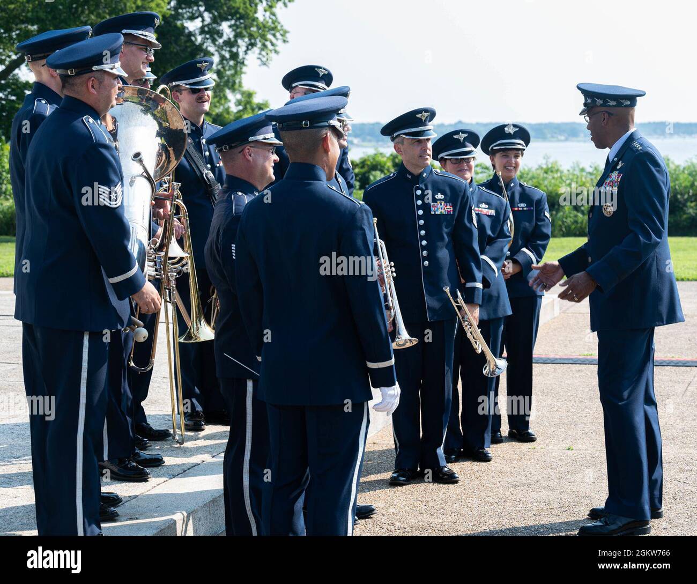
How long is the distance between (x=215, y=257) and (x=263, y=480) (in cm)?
113

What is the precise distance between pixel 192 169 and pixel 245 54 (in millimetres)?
33698

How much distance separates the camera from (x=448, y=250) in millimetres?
6191

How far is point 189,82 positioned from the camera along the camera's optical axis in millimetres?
6754

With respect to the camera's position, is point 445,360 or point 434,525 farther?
point 445,360

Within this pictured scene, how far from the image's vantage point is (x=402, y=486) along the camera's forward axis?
235 inches

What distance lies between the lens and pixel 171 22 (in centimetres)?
3612

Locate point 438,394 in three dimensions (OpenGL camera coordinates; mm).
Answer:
(599, -683, -6176)

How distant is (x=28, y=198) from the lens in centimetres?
434

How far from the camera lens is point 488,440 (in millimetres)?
6652

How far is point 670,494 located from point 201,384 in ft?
11.1

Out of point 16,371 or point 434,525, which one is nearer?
point 434,525

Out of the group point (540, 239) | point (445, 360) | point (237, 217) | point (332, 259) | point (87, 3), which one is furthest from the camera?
point (87, 3)

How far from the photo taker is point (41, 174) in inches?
166

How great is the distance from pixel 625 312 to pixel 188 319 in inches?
116

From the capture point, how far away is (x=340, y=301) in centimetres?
388

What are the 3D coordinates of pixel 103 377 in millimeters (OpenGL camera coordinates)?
(-1144, -398, -4320)

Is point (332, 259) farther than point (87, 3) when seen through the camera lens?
No

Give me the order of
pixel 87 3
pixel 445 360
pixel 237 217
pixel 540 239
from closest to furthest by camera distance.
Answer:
pixel 237 217 < pixel 445 360 < pixel 540 239 < pixel 87 3

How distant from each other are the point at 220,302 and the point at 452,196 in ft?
6.86

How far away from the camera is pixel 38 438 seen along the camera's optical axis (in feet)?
14.0

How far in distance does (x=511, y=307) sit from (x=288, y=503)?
369cm

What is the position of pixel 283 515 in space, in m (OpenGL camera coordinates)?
(-0.28, -0.96, -3.99)
